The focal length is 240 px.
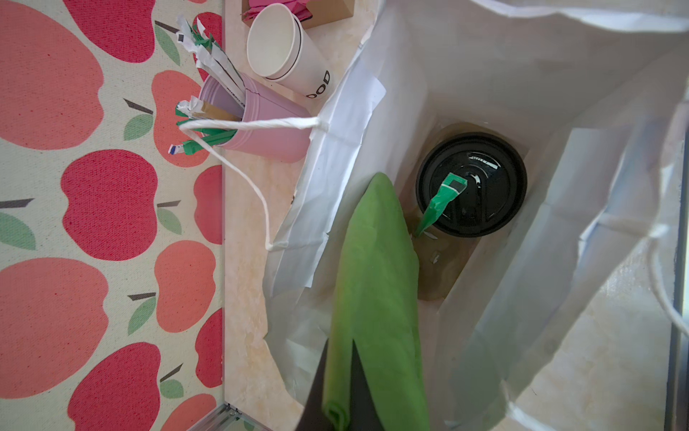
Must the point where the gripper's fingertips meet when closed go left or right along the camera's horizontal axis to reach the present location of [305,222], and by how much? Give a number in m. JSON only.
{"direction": "left", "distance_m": 0.021}

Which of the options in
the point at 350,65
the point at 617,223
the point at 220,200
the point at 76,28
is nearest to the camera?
the point at 617,223

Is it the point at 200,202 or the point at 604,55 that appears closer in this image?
the point at 604,55

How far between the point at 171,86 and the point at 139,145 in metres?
0.138

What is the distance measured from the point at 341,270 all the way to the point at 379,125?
121mm

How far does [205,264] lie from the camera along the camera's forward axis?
580mm

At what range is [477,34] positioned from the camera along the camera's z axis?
0.119 meters

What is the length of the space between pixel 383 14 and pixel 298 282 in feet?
0.541

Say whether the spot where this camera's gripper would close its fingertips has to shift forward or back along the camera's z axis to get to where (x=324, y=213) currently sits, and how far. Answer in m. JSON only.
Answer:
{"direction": "forward", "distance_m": 0.078}

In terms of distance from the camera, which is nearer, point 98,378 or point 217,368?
point 98,378

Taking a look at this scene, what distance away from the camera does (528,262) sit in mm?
122

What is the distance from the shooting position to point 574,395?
286mm

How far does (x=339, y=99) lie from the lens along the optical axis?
13.4cm

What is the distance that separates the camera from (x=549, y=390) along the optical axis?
0.975 feet

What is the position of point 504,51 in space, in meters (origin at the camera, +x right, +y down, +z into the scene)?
(0.082, -0.074, 0.120)

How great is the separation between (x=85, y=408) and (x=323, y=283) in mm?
520

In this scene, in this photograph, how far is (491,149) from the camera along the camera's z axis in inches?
7.81

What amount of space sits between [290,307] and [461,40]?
0.192 metres

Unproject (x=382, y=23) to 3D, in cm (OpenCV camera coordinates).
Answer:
(2.2, -9.0, 12.5)

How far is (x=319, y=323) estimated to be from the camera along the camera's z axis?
196 millimetres

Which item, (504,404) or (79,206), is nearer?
(504,404)

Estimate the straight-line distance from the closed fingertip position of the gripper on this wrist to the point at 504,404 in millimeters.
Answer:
72

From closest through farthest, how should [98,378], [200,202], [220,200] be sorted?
[98,378] → [200,202] → [220,200]

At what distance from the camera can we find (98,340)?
41.8 centimetres

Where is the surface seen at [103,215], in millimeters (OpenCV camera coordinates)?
(-411, 8, 421)

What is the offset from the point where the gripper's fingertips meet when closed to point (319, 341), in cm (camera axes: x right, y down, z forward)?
(-1.4, 4.1, 8.7)

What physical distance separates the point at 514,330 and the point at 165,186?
59.9 centimetres
